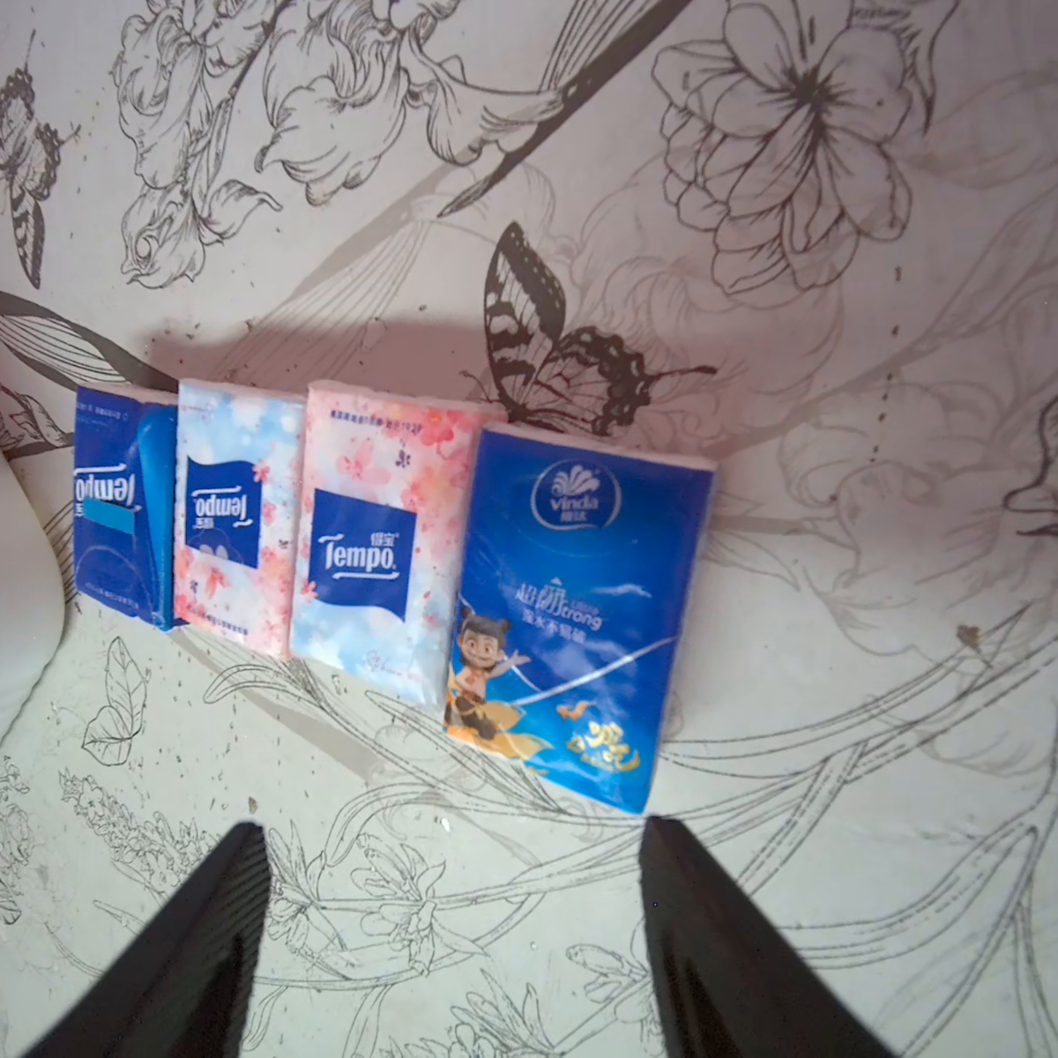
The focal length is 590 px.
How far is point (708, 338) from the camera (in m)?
0.140
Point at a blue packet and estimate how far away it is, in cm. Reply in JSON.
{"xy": [589, 516], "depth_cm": 13.0}
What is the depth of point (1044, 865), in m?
0.121
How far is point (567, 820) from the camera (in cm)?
17.1
